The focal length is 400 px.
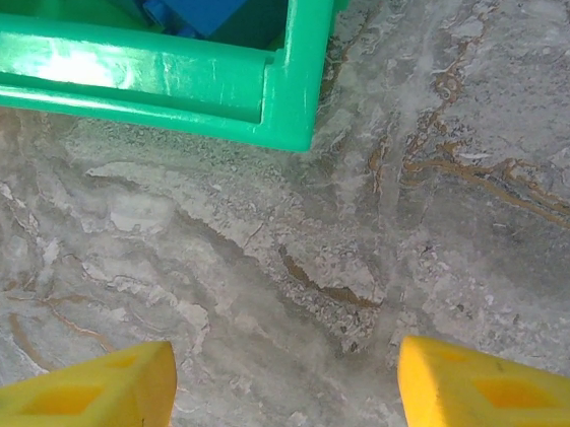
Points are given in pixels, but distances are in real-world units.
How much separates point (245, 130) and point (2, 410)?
0.277 feet

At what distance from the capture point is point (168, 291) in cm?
14.4

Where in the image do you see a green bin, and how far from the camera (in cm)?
(261,75), 10.7 cm

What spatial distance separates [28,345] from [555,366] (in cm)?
18.5

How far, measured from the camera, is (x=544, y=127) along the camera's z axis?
142 millimetres

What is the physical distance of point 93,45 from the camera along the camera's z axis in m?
0.110

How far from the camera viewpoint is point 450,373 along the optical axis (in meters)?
0.072

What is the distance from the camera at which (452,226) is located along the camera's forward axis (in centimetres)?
14.0

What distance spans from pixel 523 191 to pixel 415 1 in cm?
8.3

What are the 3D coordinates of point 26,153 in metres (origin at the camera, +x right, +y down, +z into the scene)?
(-0.103, -0.024, 0.156)

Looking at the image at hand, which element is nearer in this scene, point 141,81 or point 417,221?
point 141,81

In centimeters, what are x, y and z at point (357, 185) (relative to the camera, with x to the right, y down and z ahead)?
(2.6, -1.0, 14.4)

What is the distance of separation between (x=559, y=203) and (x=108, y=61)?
0.506 ft

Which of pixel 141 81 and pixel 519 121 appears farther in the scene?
pixel 519 121

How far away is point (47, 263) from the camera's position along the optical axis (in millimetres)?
149

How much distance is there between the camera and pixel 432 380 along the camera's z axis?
75 millimetres

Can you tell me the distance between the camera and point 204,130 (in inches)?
4.74
